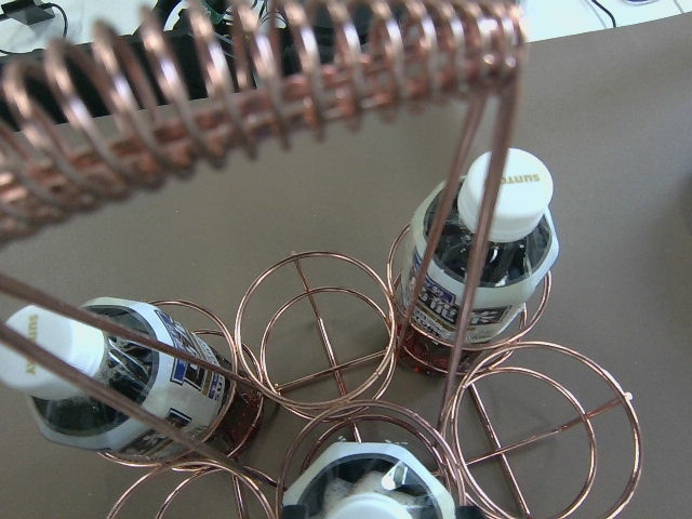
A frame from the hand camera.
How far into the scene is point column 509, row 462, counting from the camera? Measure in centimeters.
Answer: I'd estimate 33.4 centimeters.
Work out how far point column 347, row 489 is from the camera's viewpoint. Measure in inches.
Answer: Maybe 6.4 inches.
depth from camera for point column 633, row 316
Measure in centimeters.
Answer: About 37.1 centimeters from the camera.
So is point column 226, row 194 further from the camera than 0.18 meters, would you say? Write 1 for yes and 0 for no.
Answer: 1
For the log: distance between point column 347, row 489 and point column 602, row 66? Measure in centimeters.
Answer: Straight line: 47.3 centimeters.
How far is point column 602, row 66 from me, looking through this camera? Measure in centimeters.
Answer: It's roughly 47.6 centimeters from the lens.
